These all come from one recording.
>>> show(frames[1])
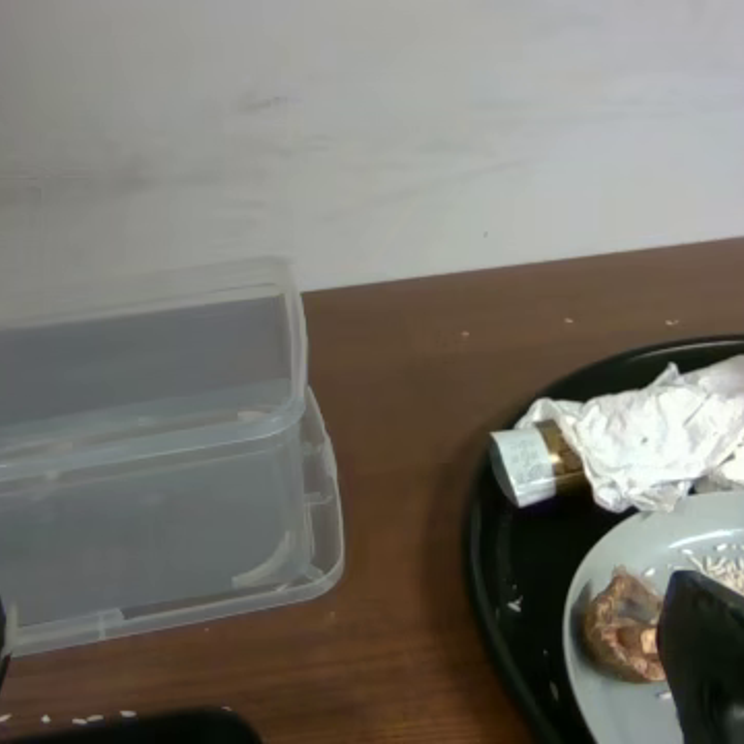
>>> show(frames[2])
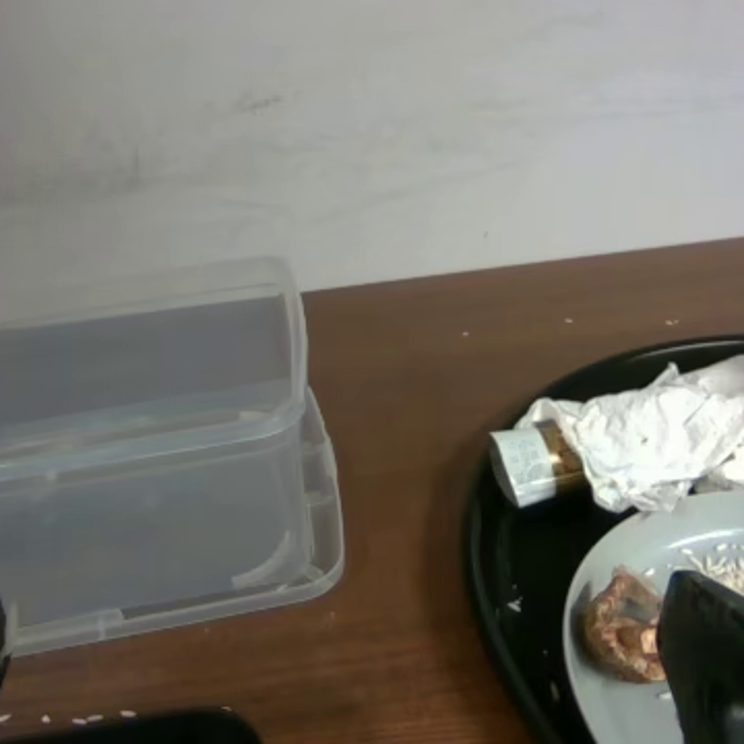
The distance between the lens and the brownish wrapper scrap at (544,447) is 33 cm.
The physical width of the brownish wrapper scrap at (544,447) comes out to 4 cm.
